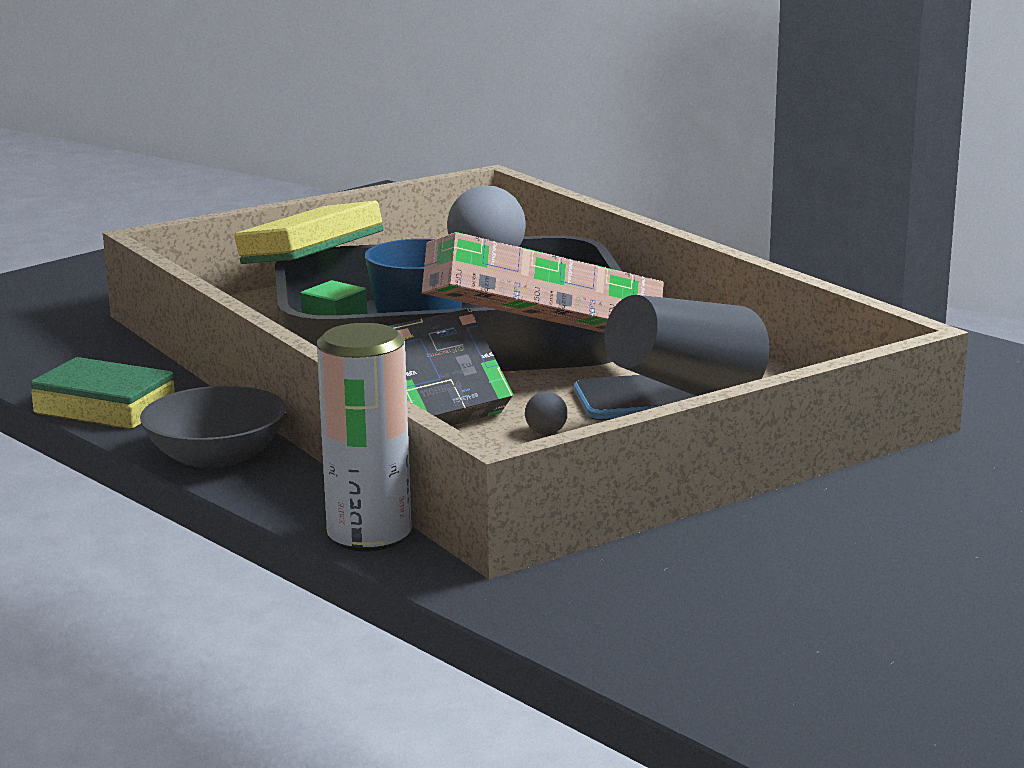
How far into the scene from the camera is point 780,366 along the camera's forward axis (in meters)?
1.39

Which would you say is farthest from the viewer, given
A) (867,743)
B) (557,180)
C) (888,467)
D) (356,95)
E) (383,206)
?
(356,95)

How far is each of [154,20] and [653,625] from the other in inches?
169.23

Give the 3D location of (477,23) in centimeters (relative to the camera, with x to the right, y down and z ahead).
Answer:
(-8.4, -87.9, 432.6)

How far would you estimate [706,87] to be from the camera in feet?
13.11

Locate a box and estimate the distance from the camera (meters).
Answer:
(528, 281), 1.290 meters

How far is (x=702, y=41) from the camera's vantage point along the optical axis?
13.019ft

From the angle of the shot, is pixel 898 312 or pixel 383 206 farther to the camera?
pixel 383 206

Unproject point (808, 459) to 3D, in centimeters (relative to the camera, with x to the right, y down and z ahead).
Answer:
(19.8, 5.0, 118.5)

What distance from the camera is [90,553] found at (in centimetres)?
273.9

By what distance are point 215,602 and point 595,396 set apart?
4.603 feet

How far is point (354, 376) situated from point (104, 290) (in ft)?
2.02

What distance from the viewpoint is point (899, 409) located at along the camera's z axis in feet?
4.01

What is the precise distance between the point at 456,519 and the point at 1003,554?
0.33 metres

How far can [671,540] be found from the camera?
3.629ft

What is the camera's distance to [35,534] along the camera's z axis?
9.200 feet

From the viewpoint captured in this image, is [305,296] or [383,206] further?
[383,206]

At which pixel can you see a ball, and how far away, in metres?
[488,215], 1.473 metres

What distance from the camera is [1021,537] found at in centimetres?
110.4
